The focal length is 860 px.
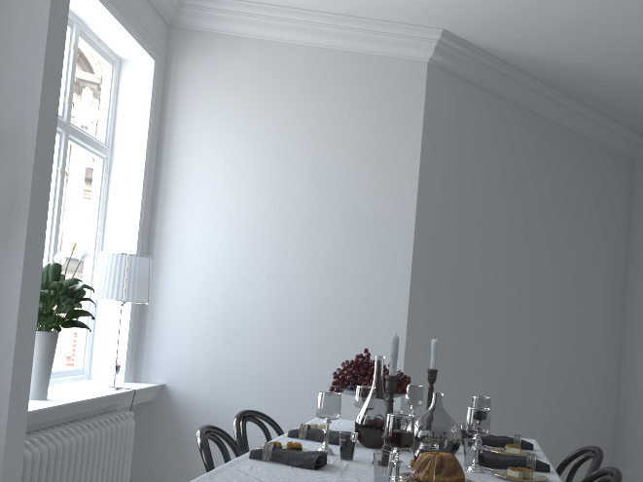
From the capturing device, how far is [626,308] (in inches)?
326

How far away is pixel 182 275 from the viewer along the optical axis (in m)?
5.61

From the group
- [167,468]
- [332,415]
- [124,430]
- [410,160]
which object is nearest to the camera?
[332,415]

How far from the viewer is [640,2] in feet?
16.9

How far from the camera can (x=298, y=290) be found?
5718 mm

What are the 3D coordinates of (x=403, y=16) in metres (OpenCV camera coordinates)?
(0.53, -1.46, 5.70)

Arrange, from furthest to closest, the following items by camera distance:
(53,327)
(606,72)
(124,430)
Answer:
(606,72), (124,430), (53,327)

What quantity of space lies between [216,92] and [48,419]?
8.72ft

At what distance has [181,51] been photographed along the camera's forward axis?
573 cm

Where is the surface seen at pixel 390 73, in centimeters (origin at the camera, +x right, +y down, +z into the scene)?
(47, -114, 594)

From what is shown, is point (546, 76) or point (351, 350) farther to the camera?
point (546, 76)

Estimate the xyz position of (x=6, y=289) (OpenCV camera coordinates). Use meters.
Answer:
(-1.11, 0.17, 3.04)

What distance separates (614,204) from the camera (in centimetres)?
814

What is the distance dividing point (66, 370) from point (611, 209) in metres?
5.31

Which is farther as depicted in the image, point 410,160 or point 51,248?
point 410,160

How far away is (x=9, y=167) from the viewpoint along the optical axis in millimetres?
3090

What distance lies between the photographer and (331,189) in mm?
5809

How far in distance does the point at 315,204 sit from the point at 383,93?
0.90m

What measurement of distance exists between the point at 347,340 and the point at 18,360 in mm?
2986

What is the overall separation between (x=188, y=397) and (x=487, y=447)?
8.38 ft

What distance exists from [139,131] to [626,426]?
541 cm

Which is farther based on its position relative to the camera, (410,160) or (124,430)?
(410,160)

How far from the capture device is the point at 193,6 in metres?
5.67
